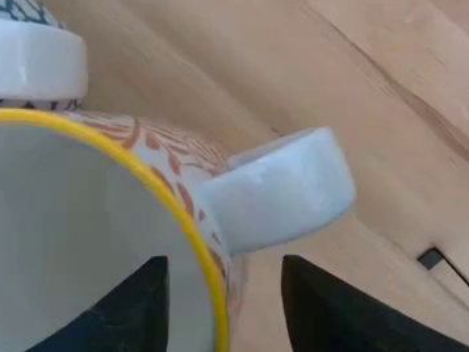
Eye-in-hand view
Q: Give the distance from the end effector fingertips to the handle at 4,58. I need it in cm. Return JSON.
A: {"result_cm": 7}
